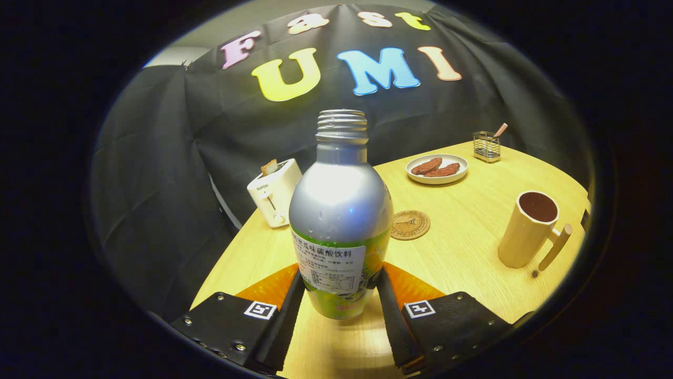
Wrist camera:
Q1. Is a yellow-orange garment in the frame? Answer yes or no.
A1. No.

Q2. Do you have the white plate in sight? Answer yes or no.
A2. Yes.

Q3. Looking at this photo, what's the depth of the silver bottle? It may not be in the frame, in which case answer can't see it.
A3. 77 millimeters.

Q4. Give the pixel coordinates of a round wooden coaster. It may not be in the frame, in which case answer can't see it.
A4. column 410, row 224

